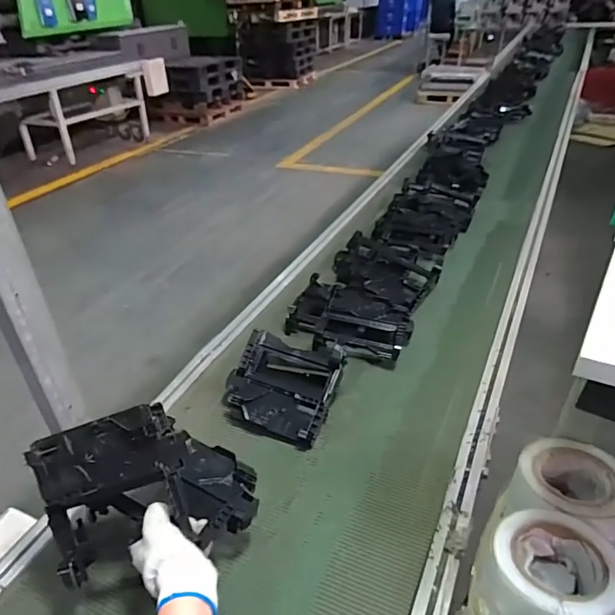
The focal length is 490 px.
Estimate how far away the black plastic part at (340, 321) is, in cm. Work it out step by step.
Endpoints: (293, 302), (406, 345)
Real span ≈ 25.1 cm
Apparent span = √((406 - 293)² + (345 - 302)²) = 121 px
Distance from the camera = focal length × real span / apparent span = 490 × 25.1 / 121 = 101.6 cm
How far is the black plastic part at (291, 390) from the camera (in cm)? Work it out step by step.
Endpoints: (227, 377), (327, 416)
Real span ≈ 18.7 cm
Apparent span = √((327 - 227)² + (416 - 377)²) = 107 px
Distance from the camera = focal length × real span / apparent span = 490 × 18.7 / 107 = 85.6 cm
